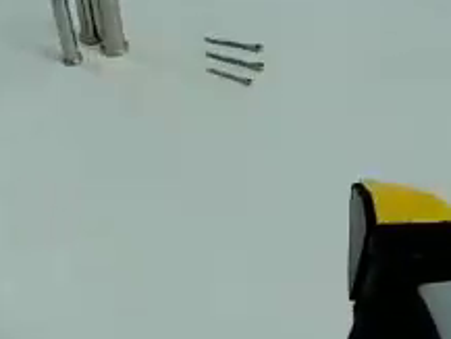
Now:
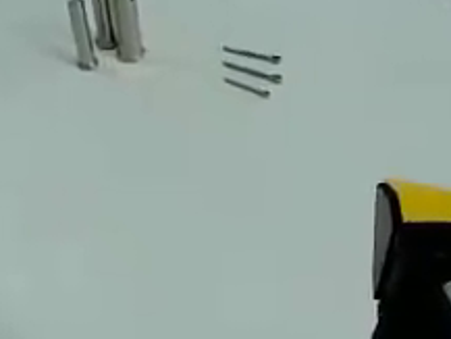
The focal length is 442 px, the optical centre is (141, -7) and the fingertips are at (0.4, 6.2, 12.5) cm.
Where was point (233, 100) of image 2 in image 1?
[217, 92]
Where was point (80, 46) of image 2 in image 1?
[64, 42]
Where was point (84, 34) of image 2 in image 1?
[68, 30]
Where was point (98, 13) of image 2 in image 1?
[81, 9]
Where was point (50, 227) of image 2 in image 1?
[43, 221]
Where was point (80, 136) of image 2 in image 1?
[68, 130]
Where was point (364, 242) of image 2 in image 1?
[347, 232]
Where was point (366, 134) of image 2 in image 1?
[346, 124]
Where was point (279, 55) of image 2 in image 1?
[261, 43]
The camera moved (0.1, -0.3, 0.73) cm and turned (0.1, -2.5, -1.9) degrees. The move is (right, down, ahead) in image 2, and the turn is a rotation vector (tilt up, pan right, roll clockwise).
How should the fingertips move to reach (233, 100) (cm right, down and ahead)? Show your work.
Match in image 1: (217, 92)
Lens distortion: small
Corrected for the turn = (217, 92) rotated by (-0.1, 2.5, 1.9) degrees = (234, 96)
Disparity in y = 96 - 100 = -4 px, too small to triangulate
Estimated depth ≈ 31.7 cm
Right of the camera ≈ 6.9 cm
Down from the camera ≈ 8.0 cm
From the fingertips = (right, down, depth) - fingertips = (6.9, 8.0, 31.7) - (0.4, 6.2, 12.5) = (6.5, 1.8, 19.2) cm
Would closing now pinch that exact spot? no
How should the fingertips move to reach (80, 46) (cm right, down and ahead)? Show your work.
Match in image 1: (64, 42)
Lens distortion: small
Corrected for the turn = (64, 42) rotated by (-0.1, 2.5, 1.9) degrees = (82, 40)
Disparity in y = 40 - 46 = -6 px, too small to triangulate
Estimated depth ≈ 37.0 cm
Right of the camera = (x - centre x) * depth / focal length = (80 - 141) * 37.0 / 442 = -5.1 cm
Down from the camera = (y - centre y) * depth / focal length = (46 - (-7)) * 37.0 / 442 = 4.4 cm
From the fingertips = (right, down, depth) - fingertips = (-5.1, 4.4, 37.0) - (0.4, 6.2, 12.5) = (-5.5, -1.8, 24.5) cm
Would closing now pinch that exact spot? no
